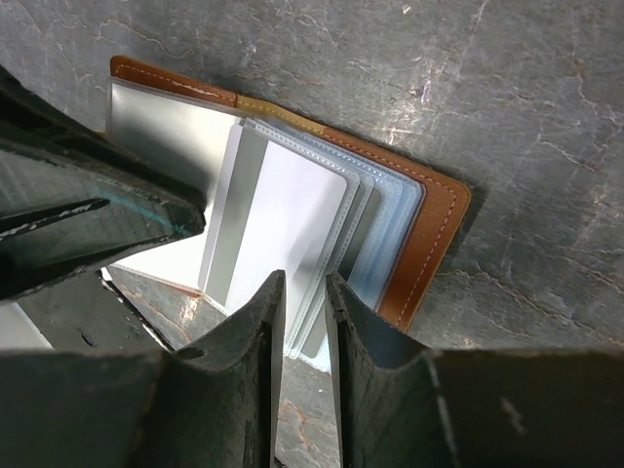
What is the distance between the camera and the spot at pixel (92, 332) in millimetres? Format: JSON Answer: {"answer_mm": 287}
Tell me if the silvery card at (283, 219) is beyond 200 mm from the camera. Format: JSON Answer: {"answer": false}
Camera distance of the spot at pixel (479, 159) in millimetres? Format: JSON Answer: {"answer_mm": 123}
From the camera's point of view, is the spot at pixel (27, 32) or the spot at pixel (402, 150) farther away? Format: JSON Answer: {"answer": "spot at pixel (27, 32)"}
